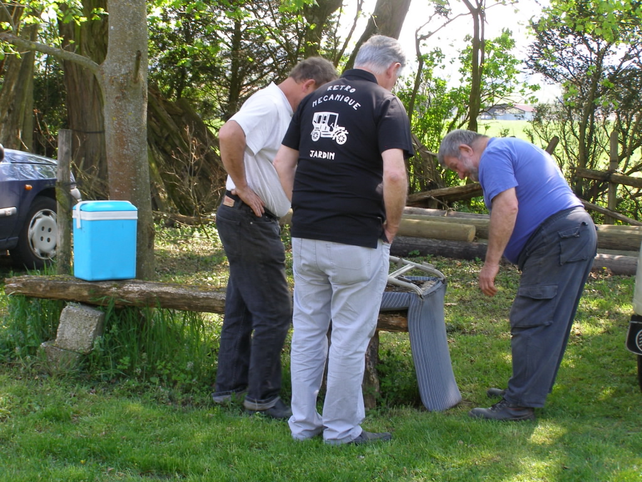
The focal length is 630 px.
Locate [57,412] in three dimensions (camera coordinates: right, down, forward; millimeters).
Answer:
(-1498, 974, 3598)

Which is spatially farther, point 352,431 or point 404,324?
point 404,324

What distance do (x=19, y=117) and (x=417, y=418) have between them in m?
9.96

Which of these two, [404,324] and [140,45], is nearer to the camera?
[404,324]

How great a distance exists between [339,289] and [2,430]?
195 cm

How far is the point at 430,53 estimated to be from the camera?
1497 cm

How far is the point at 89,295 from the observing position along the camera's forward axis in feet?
14.2

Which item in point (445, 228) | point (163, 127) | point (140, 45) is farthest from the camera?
point (163, 127)

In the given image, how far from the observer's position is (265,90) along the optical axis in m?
3.74

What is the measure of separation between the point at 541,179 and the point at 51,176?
527 centimetres

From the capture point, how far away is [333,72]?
3.73 meters

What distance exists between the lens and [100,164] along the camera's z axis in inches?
428

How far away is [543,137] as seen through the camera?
13625 millimetres

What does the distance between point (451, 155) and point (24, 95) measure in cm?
981

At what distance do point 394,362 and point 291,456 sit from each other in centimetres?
150

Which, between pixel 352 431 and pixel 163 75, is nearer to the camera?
pixel 352 431

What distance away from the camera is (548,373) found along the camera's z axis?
12.3 ft

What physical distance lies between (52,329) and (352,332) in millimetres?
2545

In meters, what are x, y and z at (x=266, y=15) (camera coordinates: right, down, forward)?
(-1.15, -4.76, 13.38)

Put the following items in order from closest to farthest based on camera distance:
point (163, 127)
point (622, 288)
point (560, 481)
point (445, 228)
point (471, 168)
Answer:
point (560, 481) → point (471, 168) → point (622, 288) → point (445, 228) → point (163, 127)

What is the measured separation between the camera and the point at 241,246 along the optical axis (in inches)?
146

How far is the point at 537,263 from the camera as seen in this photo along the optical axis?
3705 millimetres

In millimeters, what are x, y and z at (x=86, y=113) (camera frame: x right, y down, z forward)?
(-4054, -2198, 10961)
